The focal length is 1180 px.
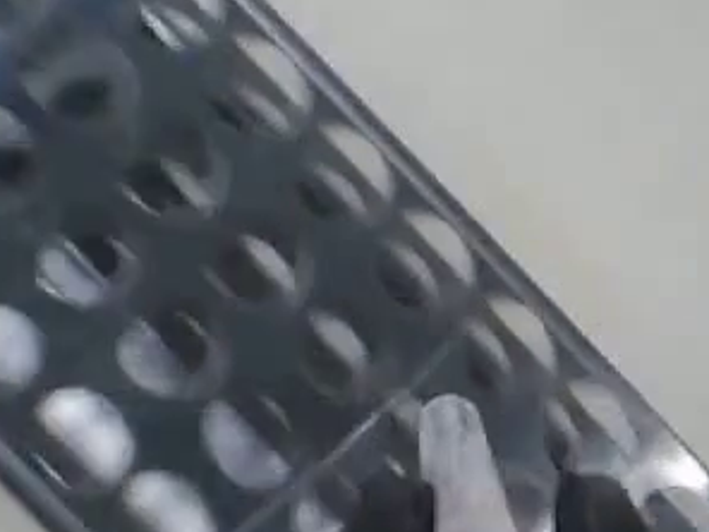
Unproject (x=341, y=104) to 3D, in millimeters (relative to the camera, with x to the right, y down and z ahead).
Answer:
(-3, -36, 268)

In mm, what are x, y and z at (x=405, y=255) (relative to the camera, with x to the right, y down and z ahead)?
(12, -2, 266)

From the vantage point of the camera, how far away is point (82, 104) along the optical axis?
10.32 inches

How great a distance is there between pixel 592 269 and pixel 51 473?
18.0 cm

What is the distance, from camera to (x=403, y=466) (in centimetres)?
26.0

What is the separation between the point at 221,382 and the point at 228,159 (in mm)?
49

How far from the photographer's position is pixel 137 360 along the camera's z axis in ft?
0.839

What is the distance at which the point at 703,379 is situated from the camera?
0.362 m

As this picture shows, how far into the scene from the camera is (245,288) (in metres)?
0.261

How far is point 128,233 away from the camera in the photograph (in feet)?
0.852

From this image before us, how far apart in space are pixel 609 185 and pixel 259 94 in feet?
0.472

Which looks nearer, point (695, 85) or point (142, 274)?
point (142, 274)

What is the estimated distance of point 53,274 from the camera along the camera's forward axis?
25.6cm

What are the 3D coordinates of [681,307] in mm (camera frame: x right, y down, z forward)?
(103, 13, 365)

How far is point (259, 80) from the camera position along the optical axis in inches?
10.52

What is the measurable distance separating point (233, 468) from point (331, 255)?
5.0 cm

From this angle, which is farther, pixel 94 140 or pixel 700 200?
pixel 700 200

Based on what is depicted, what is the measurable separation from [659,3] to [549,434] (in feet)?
0.596

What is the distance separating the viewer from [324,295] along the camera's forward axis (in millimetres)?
263

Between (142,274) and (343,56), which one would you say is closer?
(142,274)

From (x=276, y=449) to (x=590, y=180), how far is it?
0.516 ft
